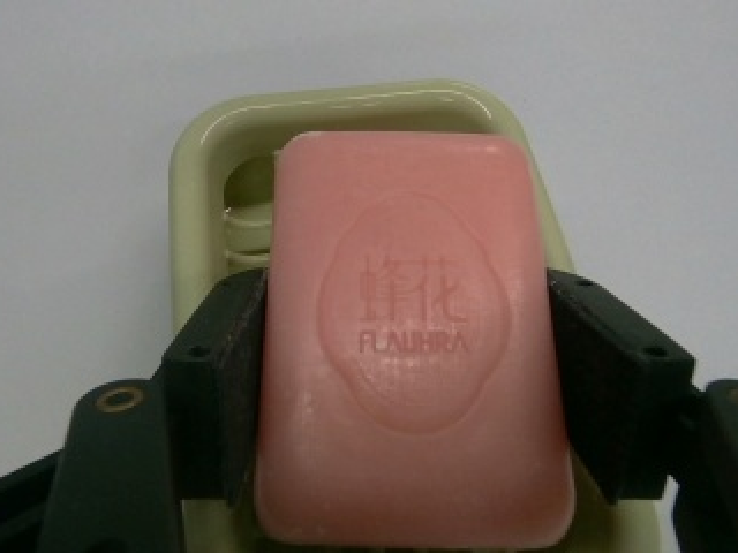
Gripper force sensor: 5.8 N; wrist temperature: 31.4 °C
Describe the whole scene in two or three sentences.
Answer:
A dark two-jawed gripper reaches in from the lower left and right edges, with a pink bar of soap between its jaws. The soap is stamped with Chinese characters and Latin letters inside a rounded outline. Behind it is a glossy pale green dish with rounded corners, resting on a plain whitish surface.
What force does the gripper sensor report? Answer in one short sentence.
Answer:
The gripper force sensor reports 5.8 N.
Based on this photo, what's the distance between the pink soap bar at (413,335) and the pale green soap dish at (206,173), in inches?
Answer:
2.6
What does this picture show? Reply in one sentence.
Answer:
A pink bar of soap sits between the dark jaws of a gripper, above a pale green dish on a plain light surface.
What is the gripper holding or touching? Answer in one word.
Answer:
Soap
